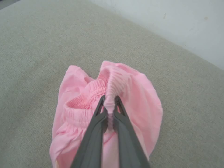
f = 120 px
hey which is further back, point (7, 125) or point (202, 64)
Answer: The farther one is point (202, 64).
hey which is further back, point (141, 7) or point (2, 142)
Answer: The farther one is point (141, 7).
hey which is further back, point (44, 97) or point (191, 57)
Answer: The farther one is point (191, 57).
If I'm looking through this camera, how far away is point (91, 60) (centimeters)?
Answer: Its depth is about 27.2cm.
What is the direct line distance between point (7, 125) and point (202, 64) (centimeters)?
Answer: The distance is about 45.4cm.
